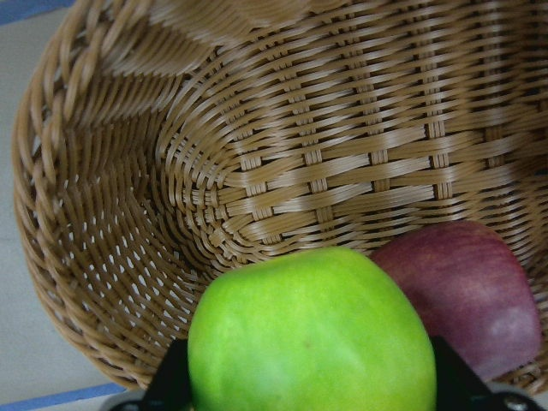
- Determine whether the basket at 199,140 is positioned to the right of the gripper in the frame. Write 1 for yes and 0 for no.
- 0
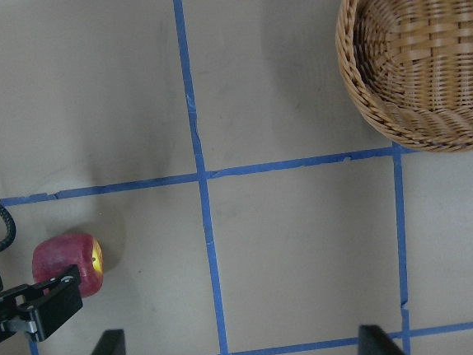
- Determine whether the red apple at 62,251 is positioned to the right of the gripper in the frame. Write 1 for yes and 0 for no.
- 0
